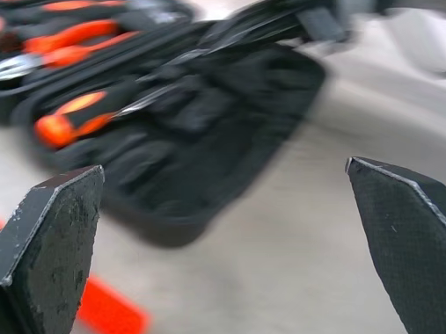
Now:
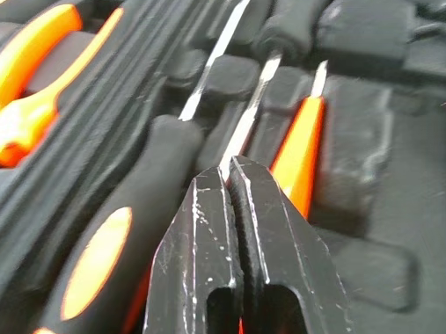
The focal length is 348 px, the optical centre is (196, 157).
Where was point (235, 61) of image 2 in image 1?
[173, 68]
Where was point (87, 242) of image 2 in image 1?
[77, 97]
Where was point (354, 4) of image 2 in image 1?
[240, 68]
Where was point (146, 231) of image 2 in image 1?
[102, 100]
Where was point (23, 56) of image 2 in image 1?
[75, 34]
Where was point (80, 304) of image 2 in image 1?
[67, 110]
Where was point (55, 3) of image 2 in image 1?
[100, 19]
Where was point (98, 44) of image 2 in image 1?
[113, 41]
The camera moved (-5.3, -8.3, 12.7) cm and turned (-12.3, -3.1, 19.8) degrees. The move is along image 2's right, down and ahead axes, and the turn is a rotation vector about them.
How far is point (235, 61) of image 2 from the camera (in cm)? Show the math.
Match in image 1: (173, 68)
Lens distortion: small
Without the rotation = (173, 68) rotated by (12.3, 3.1, -19.8) degrees = (146, -4)
Disparity in x = 146 - 235 = -89 px
Pixels from centre = 146 - 196 = -50 px
Depth = (focal length * move right - pixels from centre * move ahead) / disparity = (348 * (-5.3) - (-50) * 12.7) / (-89) = (-1844.4 - (-635)) / (-89) = -1209.4 / (-89) = 13.6 cm
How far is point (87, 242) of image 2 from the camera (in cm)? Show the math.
Match in image 1: (77, 97)
Lens distortion: small
Without the rotation = (77, 97) rotated by (12.3, 3.1, -19.8) degrees = (66, 63)
Disparity in y = 63 - 242 = -179 px
Pixels from centre = 63 - 157 = -94 px
Depth = (focal length * move down - pixels from centre * move ahead) / disparity = (348 * (-8.3) - (-94) * 12.7) / (-179) = (-2888.4 - (-1193.8)) / (-179) = -1694.6 / (-179) = 9.5 cm
